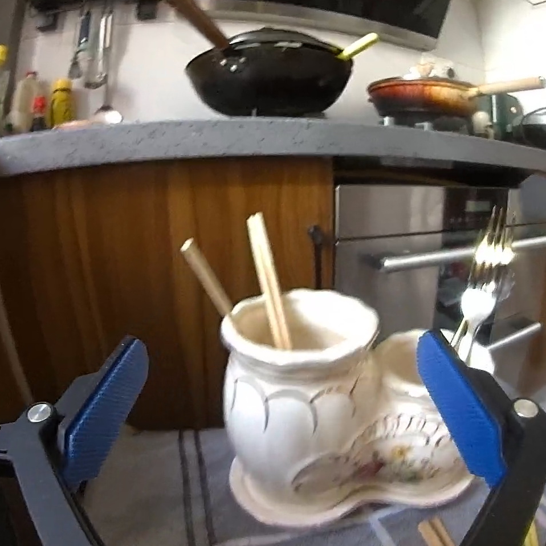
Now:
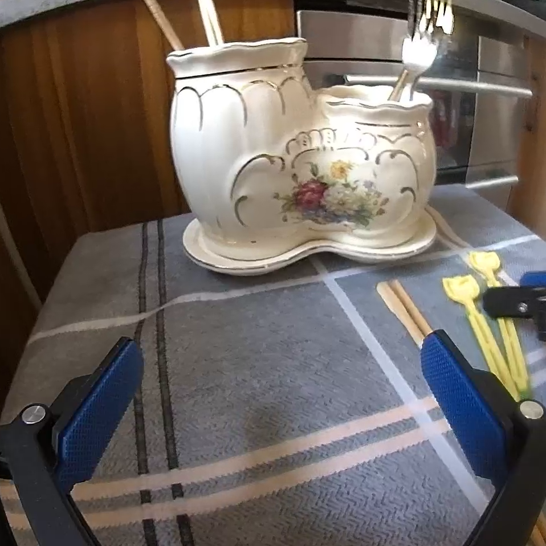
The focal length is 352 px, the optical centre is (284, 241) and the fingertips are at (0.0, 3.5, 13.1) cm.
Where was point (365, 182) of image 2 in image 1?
[422, 460]
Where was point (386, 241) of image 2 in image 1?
[430, 486]
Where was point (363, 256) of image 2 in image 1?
[409, 503]
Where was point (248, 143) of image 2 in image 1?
[315, 447]
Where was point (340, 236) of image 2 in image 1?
[389, 485]
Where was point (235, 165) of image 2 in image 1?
[300, 463]
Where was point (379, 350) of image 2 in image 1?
out of view
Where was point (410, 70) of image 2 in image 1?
[470, 322]
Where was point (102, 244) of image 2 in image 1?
[137, 457]
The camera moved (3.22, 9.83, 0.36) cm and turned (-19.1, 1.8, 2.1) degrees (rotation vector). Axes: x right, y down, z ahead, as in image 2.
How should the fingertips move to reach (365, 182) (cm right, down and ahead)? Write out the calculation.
Same point in image 1: (422, 460)
Lens distortion: too large to triangulate
Estimated depth ≈ 19.7 cm
Right of the camera ≈ 4.7 cm
Down from the camera ≈ -3.4 cm
Offset = (right, down, depth) - fingertips = (4.7, -3.4, 19.7) - (0.0, 3.5, 13.1) = (4.7, -6.9, 6.6) cm
Between the fingers? no
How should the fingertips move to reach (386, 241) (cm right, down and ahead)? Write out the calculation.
Same point in image 1: (430, 486)
Lens distortion: too large to triangulate
Estimated depth ≈ 22.7 cm
Right of the camera ≈ 6.8 cm
Down from the camera ≈ 0.0 cm
Offset = (right, down, depth) - fingertips = (6.8, 0.0, 22.7) - (0.0, 3.5, 13.1) = (6.8, -3.5, 9.6) cm
Between the fingers? no
